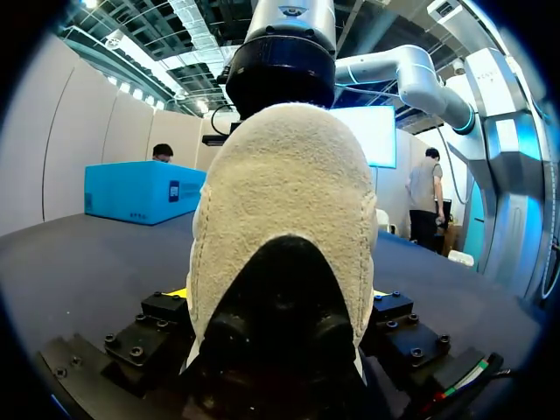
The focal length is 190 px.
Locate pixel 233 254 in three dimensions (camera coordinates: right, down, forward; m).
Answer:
(-0.014, 0.012, 0.055)

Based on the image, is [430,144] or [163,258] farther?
[430,144]

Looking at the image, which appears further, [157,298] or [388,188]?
[388,188]

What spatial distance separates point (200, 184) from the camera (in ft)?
2.057

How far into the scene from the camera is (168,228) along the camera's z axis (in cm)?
33.5

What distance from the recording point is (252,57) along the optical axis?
74 millimetres

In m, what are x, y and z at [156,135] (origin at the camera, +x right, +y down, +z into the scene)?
(-1.671, -1.078, 1.956)

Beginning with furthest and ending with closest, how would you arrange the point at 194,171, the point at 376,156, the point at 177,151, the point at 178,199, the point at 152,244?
the point at 177,151 > the point at 376,156 > the point at 194,171 > the point at 178,199 > the point at 152,244

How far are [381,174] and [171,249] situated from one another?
2344 mm

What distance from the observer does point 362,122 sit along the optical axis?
158.0 cm

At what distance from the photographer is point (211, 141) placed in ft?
0.473

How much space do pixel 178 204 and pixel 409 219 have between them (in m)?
2.727

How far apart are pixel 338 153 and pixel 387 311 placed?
0.220ft

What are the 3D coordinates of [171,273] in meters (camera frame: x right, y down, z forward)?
(-0.116, 0.065, 0.170)

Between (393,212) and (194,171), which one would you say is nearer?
(194,171)

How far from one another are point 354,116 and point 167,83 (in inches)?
206.81

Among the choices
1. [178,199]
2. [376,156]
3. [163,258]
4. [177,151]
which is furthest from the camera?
[177,151]

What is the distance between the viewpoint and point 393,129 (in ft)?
4.545

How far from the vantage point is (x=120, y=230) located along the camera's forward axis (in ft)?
0.874

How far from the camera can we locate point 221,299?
53mm

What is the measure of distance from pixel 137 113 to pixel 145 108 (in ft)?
0.499

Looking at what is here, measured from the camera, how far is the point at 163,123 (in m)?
1.983
